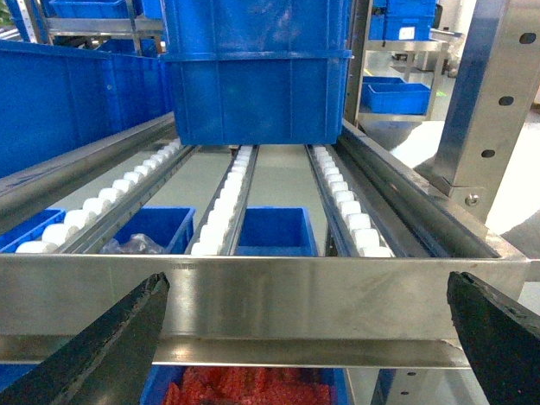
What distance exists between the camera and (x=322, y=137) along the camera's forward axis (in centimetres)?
67.3

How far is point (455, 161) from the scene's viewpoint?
333mm

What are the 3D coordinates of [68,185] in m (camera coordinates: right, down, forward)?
(-0.271, -0.023, 0.473)

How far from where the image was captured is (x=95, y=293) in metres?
0.241

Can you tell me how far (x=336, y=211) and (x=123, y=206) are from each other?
0.263 metres

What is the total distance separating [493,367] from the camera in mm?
82

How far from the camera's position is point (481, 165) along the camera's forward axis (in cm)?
32.5

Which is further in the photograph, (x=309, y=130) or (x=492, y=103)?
(x=309, y=130)

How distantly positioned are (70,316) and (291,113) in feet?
1.678

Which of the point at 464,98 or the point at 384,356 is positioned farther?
the point at 464,98

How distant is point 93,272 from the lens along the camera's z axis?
0.235m

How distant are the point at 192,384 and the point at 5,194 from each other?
0.483 meters

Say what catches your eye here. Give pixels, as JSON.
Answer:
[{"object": "steel crossbar", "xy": [252, 293]}]

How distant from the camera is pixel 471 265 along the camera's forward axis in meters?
0.227

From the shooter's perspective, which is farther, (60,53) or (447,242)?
(60,53)

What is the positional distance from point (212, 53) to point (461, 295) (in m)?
0.614

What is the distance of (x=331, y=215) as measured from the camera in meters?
0.421

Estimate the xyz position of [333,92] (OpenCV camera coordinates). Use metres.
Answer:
(0.115, -0.200, 0.637)
